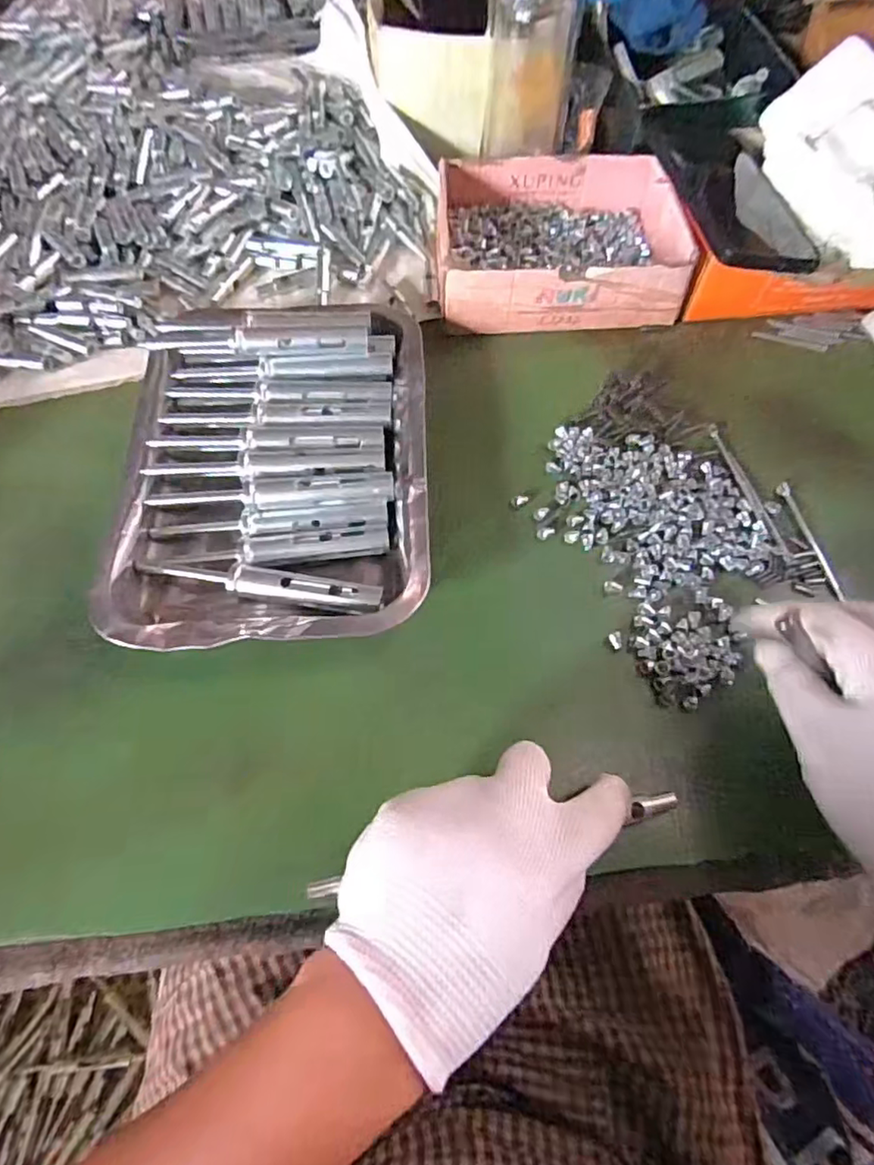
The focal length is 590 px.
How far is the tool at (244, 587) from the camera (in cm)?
33.6
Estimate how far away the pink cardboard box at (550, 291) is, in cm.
44.7
